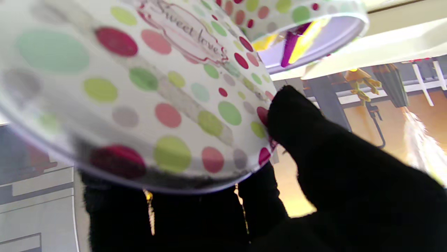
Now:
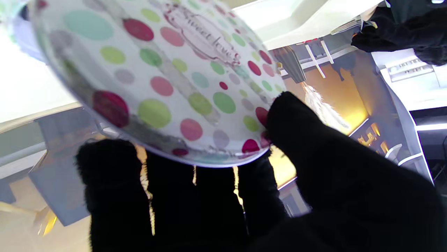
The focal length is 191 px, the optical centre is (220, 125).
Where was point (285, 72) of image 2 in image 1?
[384, 94]
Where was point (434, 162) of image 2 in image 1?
out of view
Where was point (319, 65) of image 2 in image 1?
[427, 90]
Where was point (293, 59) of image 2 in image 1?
[395, 79]
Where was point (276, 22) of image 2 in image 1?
[402, 41]
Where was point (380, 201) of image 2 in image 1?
on the gripper
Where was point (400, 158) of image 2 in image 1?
out of view
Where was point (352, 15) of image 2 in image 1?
out of view
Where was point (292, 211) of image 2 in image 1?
hidden
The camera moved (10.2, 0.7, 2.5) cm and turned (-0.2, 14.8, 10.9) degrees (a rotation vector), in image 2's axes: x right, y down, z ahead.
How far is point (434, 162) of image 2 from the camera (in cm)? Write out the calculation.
In image 1: out of view, so can't triangulate
Depth ≈ 345.8 cm
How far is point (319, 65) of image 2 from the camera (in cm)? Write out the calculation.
In image 1: (427, 90)
Lens distortion: too large to triangulate
Depth ≈ 93.6 cm
